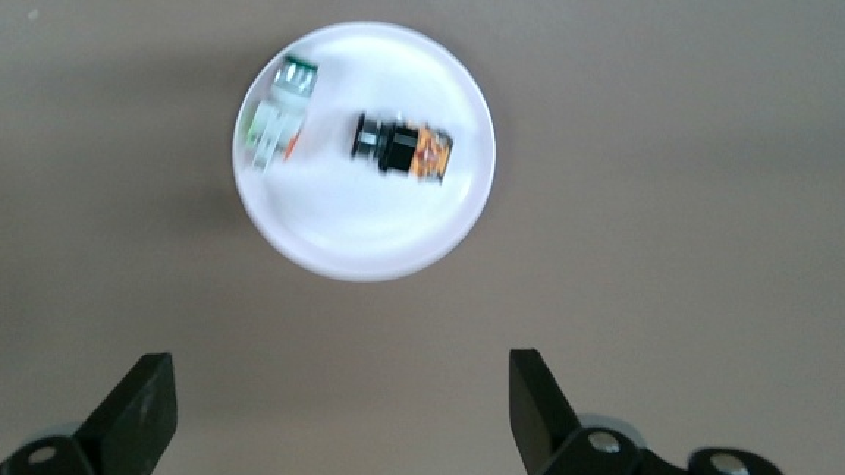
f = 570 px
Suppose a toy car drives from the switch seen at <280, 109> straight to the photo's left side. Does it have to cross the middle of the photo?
No.
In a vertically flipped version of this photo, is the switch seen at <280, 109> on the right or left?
Left.
